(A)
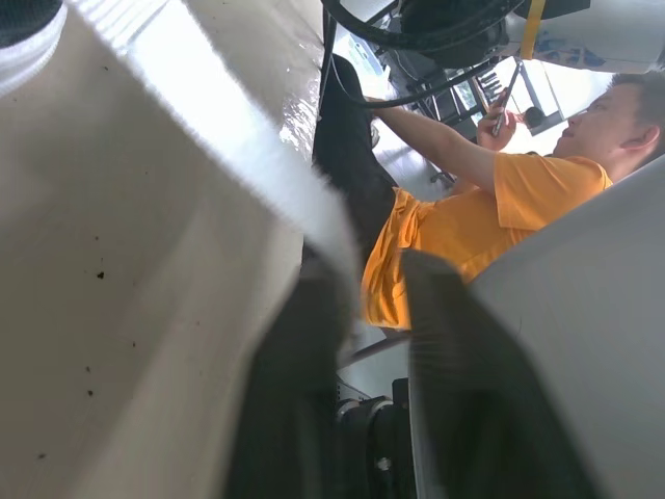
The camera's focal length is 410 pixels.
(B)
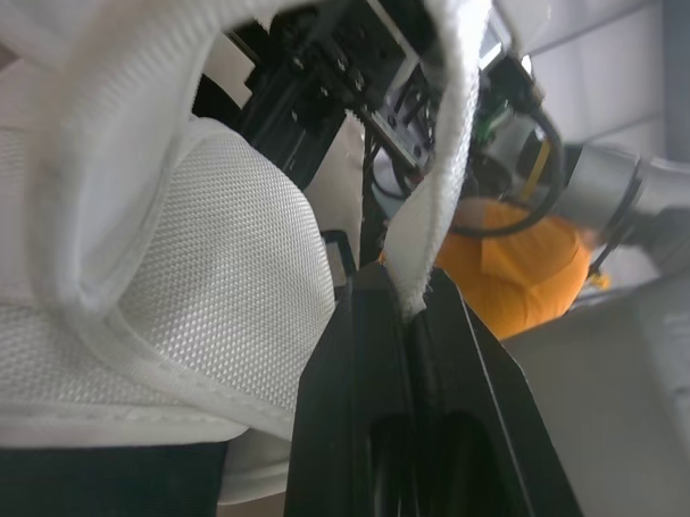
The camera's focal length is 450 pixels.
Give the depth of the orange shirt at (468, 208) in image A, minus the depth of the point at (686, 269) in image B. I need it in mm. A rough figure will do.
605 millimetres.
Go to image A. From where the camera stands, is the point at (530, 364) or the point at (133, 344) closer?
The point at (530, 364).
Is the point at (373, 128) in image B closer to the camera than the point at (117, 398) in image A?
No.
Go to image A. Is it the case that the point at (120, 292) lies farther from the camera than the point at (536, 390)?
Yes.
